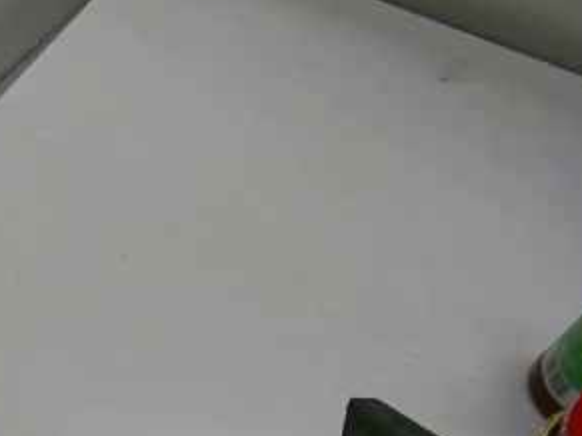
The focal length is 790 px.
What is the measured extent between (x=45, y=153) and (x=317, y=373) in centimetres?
22.4

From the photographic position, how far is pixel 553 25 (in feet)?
2.19

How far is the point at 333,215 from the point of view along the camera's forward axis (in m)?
0.52

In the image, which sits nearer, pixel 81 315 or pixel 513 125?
pixel 81 315

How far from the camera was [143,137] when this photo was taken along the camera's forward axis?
52.6 cm

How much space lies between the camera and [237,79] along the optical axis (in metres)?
0.58

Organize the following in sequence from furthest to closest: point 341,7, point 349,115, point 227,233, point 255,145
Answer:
1. point 341,7
2. point 349,115
3. point 255,145
4. point 227,233

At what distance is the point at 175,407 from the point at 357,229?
0.570 feet

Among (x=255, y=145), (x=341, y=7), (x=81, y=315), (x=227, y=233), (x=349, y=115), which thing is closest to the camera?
(x=81, y=315)

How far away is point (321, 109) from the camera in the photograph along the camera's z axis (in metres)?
0.58

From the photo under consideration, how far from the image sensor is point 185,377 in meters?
0.42

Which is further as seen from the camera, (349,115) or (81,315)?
(349,115)

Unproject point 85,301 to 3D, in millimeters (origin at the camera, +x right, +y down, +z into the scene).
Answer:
(-117, 46, 435)

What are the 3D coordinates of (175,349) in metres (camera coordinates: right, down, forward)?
(-0.064, 0.072, 0.428)

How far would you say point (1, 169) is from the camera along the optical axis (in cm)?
48.4

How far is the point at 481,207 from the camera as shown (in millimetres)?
549

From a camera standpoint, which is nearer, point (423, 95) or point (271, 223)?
point (271, 223)

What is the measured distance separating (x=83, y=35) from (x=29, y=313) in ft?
0.81

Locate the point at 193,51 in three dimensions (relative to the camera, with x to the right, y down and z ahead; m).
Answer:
(-0.073, -0.121, 0.593)

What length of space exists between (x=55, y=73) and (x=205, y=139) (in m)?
0.12

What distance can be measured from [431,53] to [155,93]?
21.9cm

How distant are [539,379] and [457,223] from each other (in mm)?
121

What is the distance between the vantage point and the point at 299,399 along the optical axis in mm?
425
